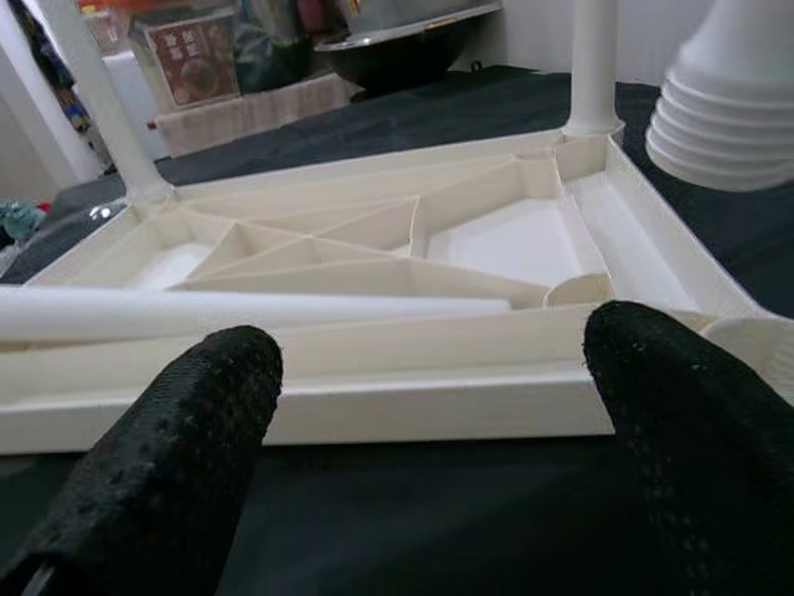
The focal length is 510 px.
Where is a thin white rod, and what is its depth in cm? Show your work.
Pixel: (593, 117)
Edge pixels: (572, 68), (615, 68)
Size in pixels = 615 - 572 = 43 px
Actual size ≈ 3.5 cm
Depth = focal length * actual size / size in pixels = 510 * 3.5 / 43 = 41.5 cm
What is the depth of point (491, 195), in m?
0.393
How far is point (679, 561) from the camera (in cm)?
7.3
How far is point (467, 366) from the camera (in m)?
0.224
